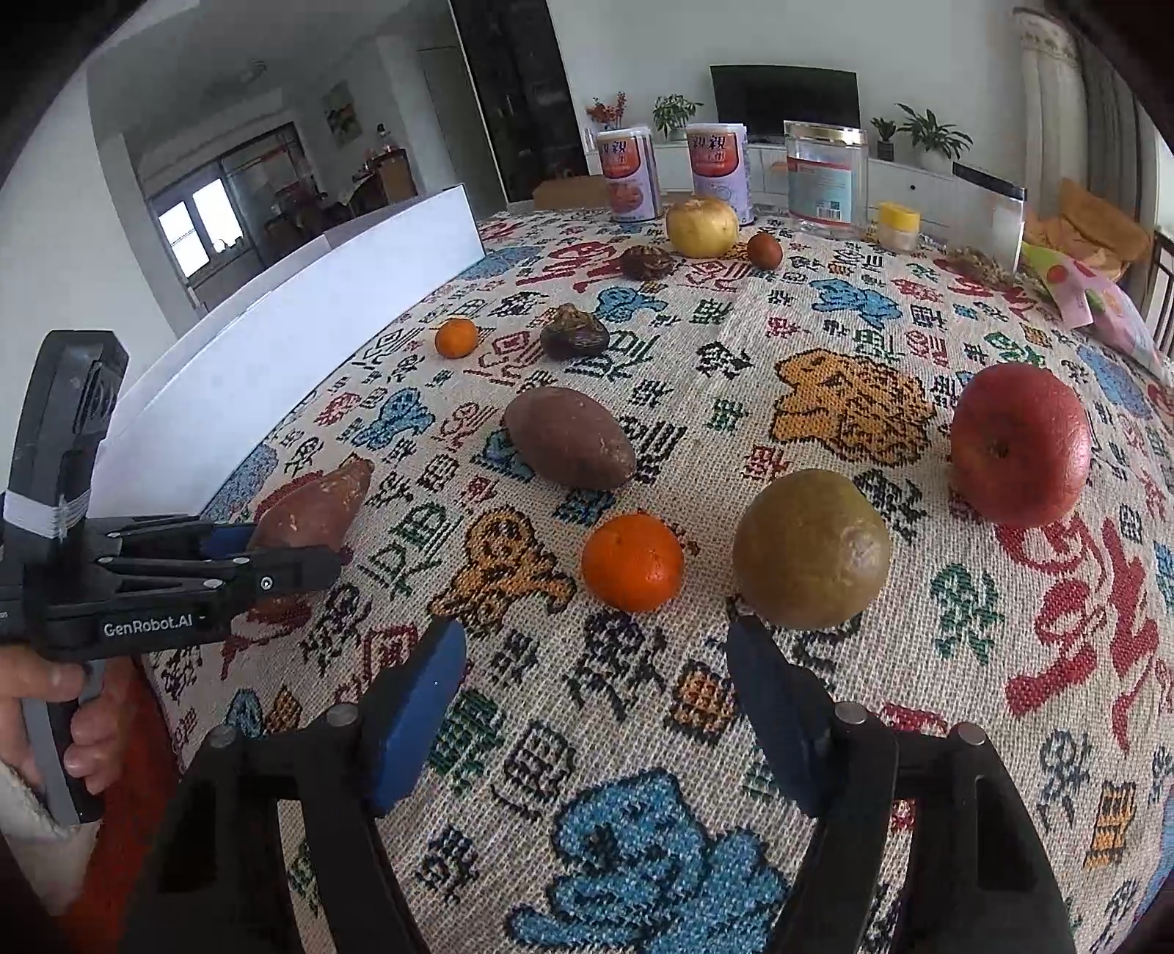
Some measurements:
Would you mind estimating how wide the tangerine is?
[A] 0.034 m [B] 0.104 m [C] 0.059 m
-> A
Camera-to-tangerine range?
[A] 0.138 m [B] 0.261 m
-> A
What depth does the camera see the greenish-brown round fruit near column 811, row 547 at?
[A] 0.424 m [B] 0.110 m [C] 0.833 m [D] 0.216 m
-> B
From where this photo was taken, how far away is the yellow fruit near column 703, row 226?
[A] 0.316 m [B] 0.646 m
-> A
